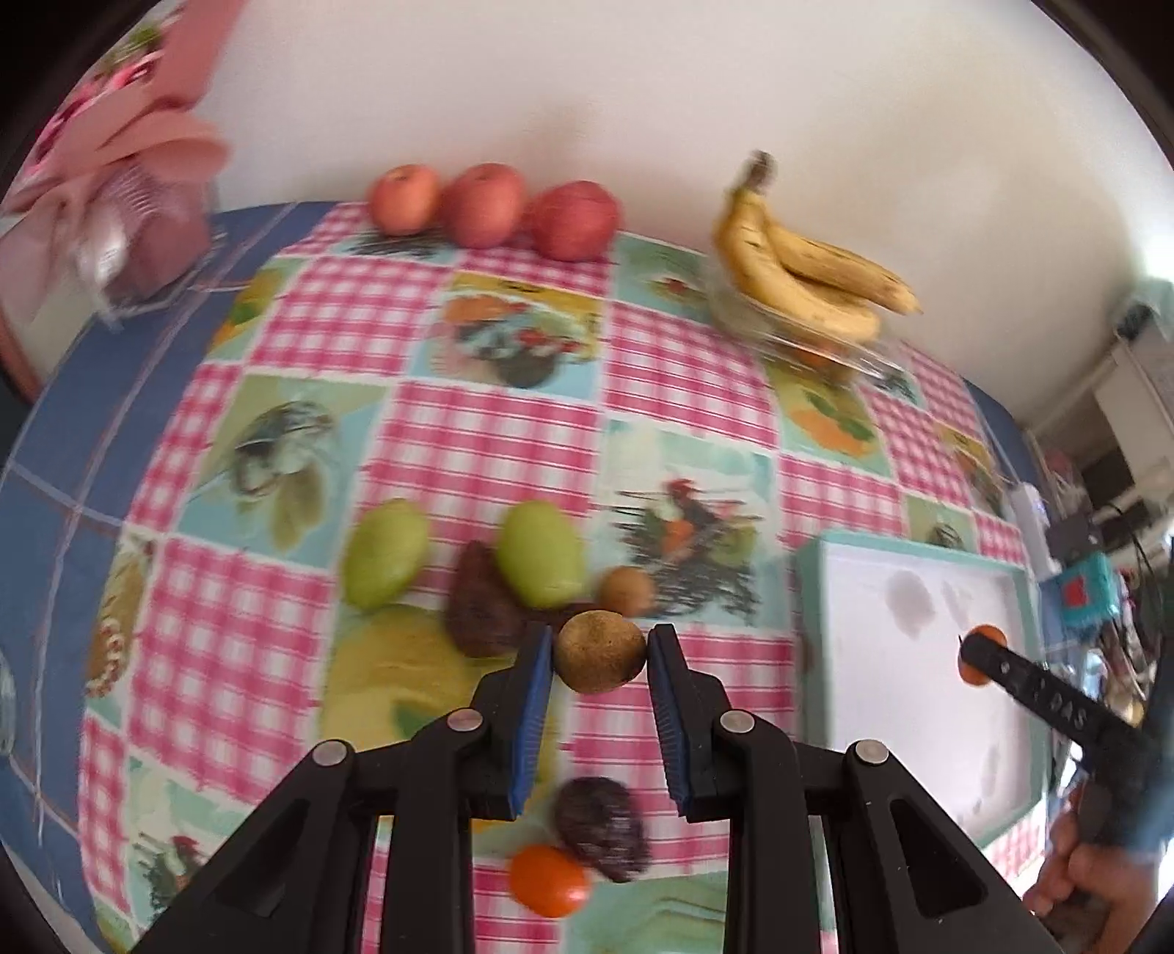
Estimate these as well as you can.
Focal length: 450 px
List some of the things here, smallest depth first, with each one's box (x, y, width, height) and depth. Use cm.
- orange tomato: [508, 845, 83, 73]; 12.9 cm
- dark wrinkled avocado: [553, 776, 97, 107]; 14.4 cm
- green fruit: [342, 499, 87, 111]; 17.1 cm
- green fruit: [496, 500, 91, 109]; 18.5 cm
- white tray: [797, 531, 251, 315]; 24.5 cm
- yellow banana: [714, 153, 166, 190]; 25.7 cm
- red apple: [368, 164, 73, 72]; 27.5 cm
- yellow banana: [765, 214, 155, 100]; 28.1 cm
- red apple: [442, 163, 83, 86]; 28.1 cm
- red apple: [529, 181, 92, 81]; 29.1 cm

